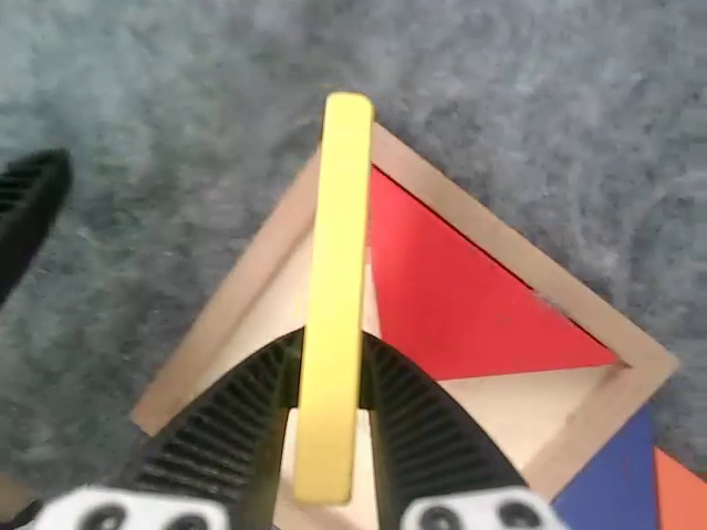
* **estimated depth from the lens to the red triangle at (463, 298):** 14.7 cm
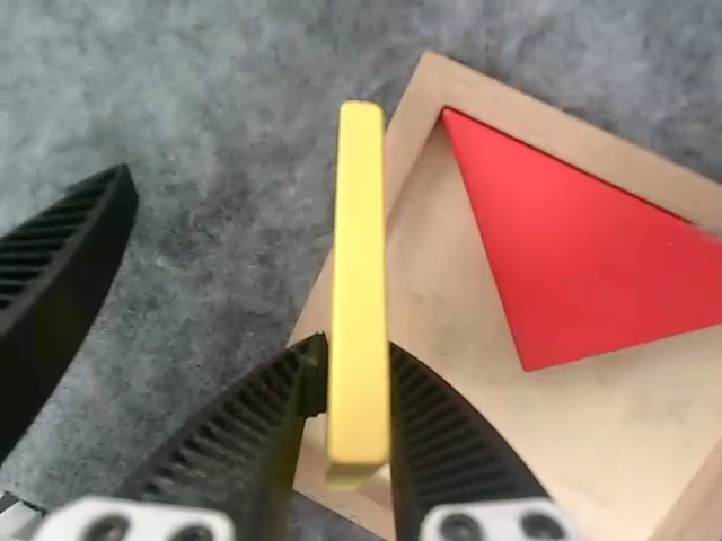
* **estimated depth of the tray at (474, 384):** 13.6 cm
